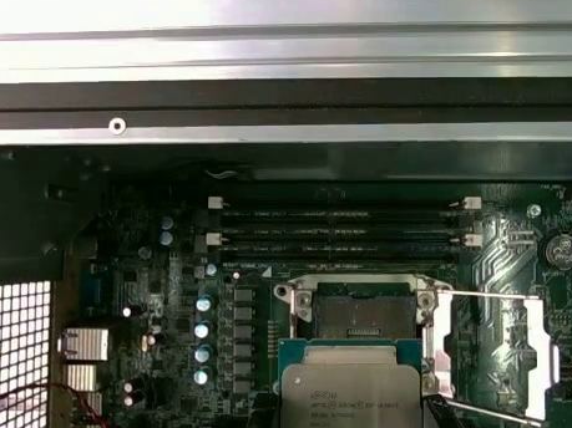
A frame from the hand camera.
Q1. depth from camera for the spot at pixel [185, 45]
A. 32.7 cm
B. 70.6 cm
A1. A. 32.7 cm

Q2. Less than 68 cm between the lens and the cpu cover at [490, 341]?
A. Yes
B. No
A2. A. Yes

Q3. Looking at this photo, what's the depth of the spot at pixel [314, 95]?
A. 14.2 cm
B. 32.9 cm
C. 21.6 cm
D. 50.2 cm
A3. A. 14.2 cm

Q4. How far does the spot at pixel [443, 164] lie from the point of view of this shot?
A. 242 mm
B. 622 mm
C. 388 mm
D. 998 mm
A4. A. 242 mm

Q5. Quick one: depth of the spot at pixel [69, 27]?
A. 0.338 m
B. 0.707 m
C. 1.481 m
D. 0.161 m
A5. A. 0.338 m

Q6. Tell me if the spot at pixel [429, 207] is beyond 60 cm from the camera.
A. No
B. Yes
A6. A. No

